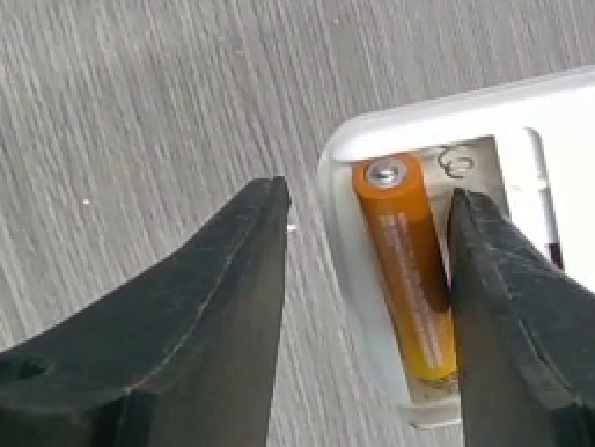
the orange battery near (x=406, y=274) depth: 14.0 cm
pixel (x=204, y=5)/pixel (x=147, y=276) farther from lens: pixel (x=204, y=5)
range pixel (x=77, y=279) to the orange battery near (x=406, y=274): 20.3 cm
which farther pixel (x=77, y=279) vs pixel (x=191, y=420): pixel (x=77, y=279)
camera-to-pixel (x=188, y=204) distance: 33.4 cm
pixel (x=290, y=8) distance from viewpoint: 33.7 cm
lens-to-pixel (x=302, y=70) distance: 34.3 cm
